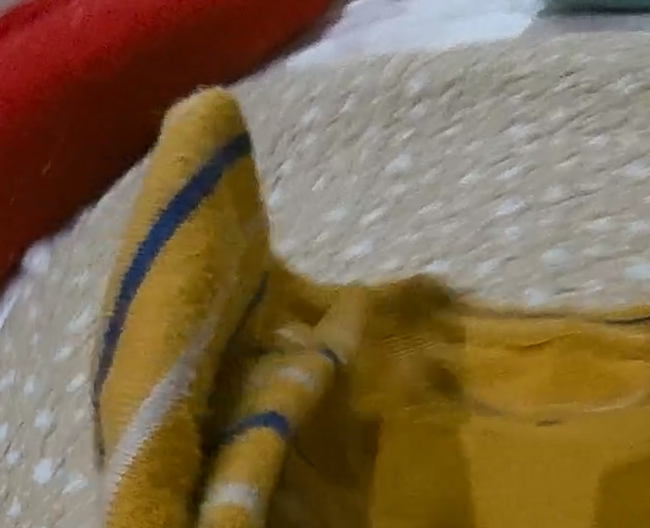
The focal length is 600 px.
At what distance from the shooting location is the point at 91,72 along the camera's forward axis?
21.81 inches

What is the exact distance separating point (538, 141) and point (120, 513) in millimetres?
403

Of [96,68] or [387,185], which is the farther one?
[96,68]

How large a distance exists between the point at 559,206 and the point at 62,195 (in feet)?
1.43

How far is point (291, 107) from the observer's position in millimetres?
562

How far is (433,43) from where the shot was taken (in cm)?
66.2

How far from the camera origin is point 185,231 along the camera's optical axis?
4.24 inches

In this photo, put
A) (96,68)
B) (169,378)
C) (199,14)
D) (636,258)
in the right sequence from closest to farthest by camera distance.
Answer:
(169,378)
(636,258)
(96,68)
(199,14)

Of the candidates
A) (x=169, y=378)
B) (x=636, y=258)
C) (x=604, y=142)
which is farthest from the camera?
(x=604, y=142)

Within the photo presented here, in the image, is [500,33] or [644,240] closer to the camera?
[644,240]

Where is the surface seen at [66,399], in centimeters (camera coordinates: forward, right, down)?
(34.9, -16.3, 8.5)

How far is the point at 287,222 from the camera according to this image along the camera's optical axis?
0.43 metres

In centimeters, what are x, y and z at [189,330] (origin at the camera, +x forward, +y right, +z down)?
(10.0, -2.3, 1.1)

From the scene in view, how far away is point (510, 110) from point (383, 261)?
192 millimetres

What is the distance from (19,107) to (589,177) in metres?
0.48

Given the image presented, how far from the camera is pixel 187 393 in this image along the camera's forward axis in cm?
9.7

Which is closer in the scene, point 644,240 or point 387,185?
point 644,240

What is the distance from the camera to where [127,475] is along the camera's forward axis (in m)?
0.09

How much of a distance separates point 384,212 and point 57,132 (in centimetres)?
32.5

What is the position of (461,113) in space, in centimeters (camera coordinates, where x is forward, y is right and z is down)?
(47.2, 11.5, -12.3)

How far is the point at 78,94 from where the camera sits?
1.775 feet

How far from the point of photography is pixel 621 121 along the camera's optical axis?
405 millimetres

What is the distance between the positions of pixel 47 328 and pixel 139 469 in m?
0.37
